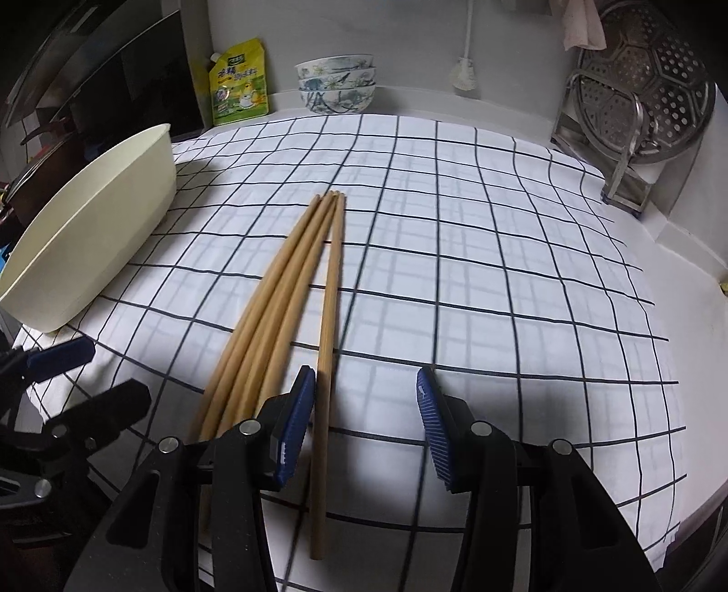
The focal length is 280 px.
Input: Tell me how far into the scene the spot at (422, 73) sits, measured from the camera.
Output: approx. 34.4 cm
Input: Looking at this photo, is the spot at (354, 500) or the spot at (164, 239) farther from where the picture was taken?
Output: the spot at (164, 239)
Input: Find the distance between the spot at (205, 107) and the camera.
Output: approx. 37.7 cm
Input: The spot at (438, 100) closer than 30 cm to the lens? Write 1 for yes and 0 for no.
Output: 0
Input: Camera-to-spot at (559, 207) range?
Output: approx. 22.0 cm
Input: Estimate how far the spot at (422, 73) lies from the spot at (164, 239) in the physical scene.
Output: approx. 46.6 cm
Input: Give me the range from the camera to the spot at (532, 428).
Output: approx. 11.1 cm
